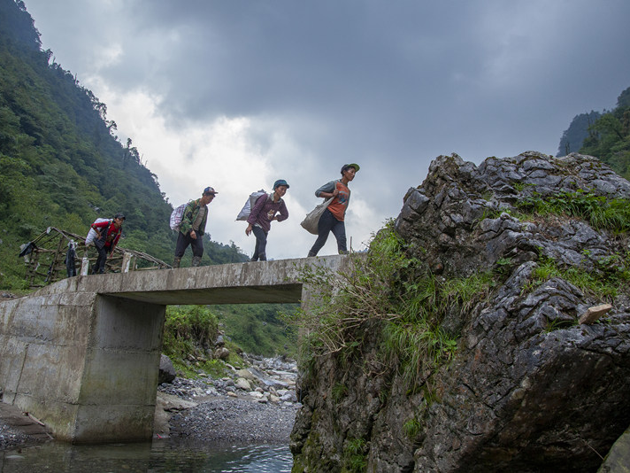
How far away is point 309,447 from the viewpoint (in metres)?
5.78

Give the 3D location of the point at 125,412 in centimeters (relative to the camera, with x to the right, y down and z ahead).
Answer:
(-417, 386, 1018)

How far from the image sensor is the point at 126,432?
33.3 ft

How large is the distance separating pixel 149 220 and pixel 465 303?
164 ft

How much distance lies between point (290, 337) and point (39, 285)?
1587 cm

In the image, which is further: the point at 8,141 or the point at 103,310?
the point at 8,141

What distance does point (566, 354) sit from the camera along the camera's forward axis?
11.7 ft

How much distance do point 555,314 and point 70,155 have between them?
2448 inches

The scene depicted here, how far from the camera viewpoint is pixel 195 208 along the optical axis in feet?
30.5

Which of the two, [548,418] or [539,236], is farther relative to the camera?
[539,236]

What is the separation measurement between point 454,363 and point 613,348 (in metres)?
1.23

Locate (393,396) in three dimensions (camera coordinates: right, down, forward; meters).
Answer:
(0.80, 1.65, 4.87)

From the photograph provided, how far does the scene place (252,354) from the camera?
33.6 metres

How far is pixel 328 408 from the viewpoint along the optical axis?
18.6 ft

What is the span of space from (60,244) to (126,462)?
30.7 feet

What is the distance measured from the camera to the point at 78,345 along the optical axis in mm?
9832

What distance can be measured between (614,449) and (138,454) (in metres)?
8.25

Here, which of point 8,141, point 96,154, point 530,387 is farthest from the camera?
point 96,154

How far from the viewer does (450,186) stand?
18.4ft

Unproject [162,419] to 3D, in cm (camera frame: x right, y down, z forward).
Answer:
(-392, 469, 1193)

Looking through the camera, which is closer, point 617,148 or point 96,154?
point 617,148

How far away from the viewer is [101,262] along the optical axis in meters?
10.5

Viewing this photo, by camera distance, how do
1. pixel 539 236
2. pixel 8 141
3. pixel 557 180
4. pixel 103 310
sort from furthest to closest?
pixel 8 141, pixel 103 310, pixel 557 180, pixel 539 236
